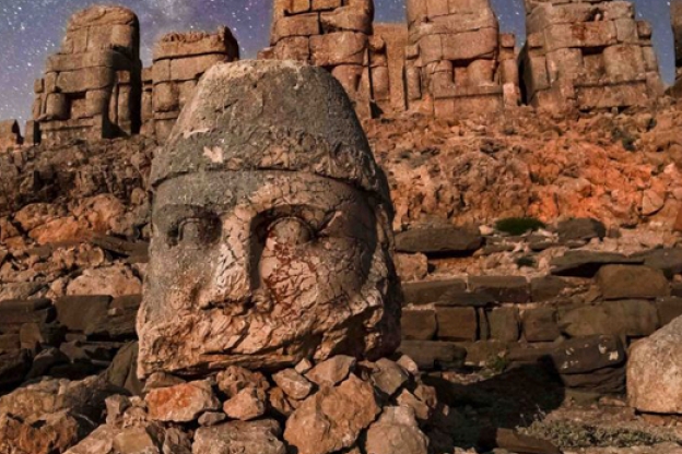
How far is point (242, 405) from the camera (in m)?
3.290
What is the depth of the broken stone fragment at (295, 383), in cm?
341.2
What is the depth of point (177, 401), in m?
3.359
